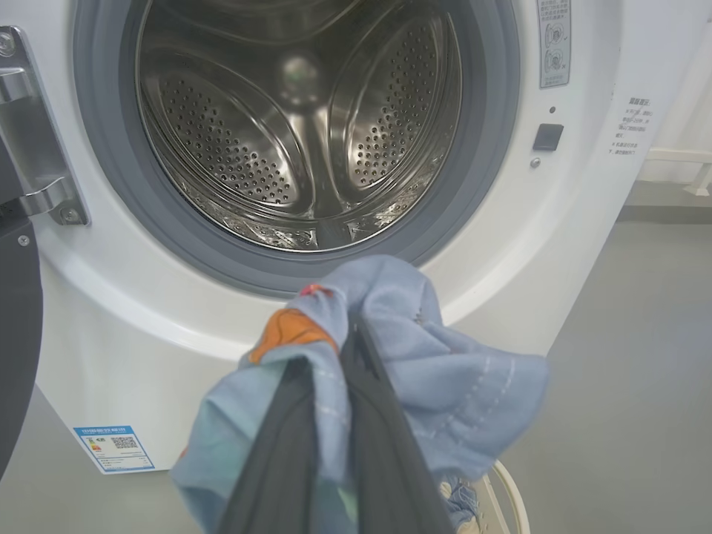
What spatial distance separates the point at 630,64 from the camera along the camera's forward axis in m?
0.266

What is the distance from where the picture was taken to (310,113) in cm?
55.5

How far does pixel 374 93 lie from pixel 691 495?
0.742 meters

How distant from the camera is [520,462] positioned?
54.3 centimetres

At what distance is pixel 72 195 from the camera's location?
0.263 metres

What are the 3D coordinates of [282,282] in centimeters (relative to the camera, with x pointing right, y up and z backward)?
(-7.1, -1.6, -35.3)

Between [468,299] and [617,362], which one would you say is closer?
[468,299]

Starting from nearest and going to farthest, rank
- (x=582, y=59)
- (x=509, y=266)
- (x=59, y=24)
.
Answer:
(x=59, y=24), (x=582, y=59), (x=509, y=266)

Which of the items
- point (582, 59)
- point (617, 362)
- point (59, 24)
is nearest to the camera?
point (59, 24)

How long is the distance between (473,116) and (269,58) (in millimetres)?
341

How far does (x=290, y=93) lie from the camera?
53.4 cm

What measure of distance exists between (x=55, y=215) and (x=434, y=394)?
0.314 m

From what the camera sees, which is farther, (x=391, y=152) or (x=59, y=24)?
(x=391, y=152)

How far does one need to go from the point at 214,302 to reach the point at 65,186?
6.06 inches

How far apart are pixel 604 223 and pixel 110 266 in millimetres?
452

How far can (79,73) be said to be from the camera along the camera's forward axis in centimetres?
22.3

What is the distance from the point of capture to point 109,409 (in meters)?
0.388

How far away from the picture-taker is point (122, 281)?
1.040 feet

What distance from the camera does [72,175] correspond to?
0.256 meters

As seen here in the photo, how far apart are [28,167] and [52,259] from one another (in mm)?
80

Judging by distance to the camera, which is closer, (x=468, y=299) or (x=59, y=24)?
(x=59, y=24)

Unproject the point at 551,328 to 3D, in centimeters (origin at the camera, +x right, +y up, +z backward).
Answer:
(22.5, -7.2, -42.9)

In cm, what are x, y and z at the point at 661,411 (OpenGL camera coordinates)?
(53.0, -25.0, -63.7)
